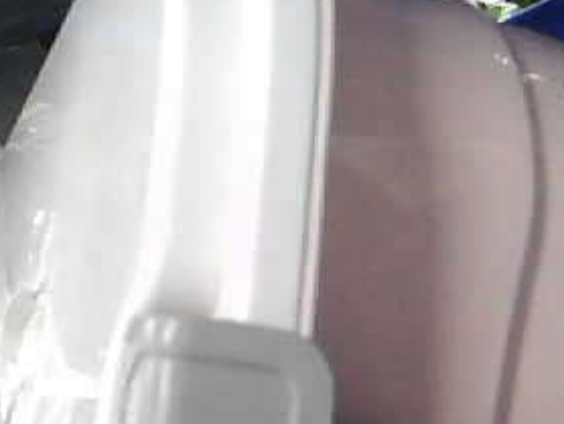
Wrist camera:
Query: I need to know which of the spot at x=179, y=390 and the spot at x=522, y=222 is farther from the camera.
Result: The spot at x=522, y=222
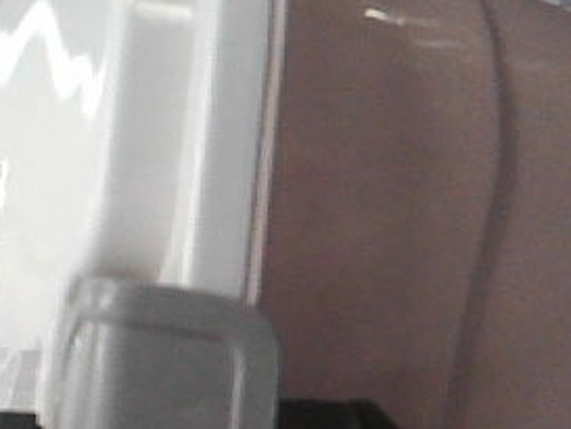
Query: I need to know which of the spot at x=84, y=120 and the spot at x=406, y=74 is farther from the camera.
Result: The spot at x=406, y=74
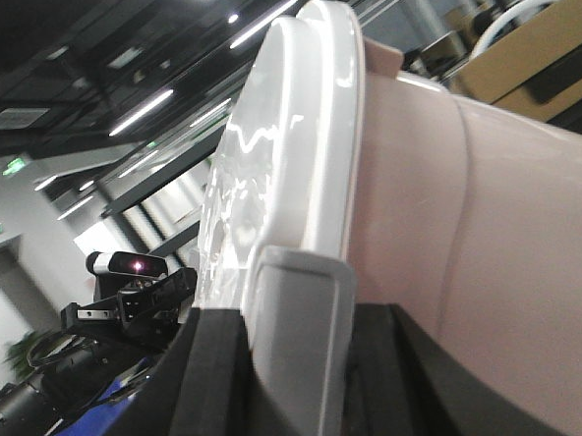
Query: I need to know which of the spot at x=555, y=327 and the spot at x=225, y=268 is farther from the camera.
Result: The spot at x=225, y=268
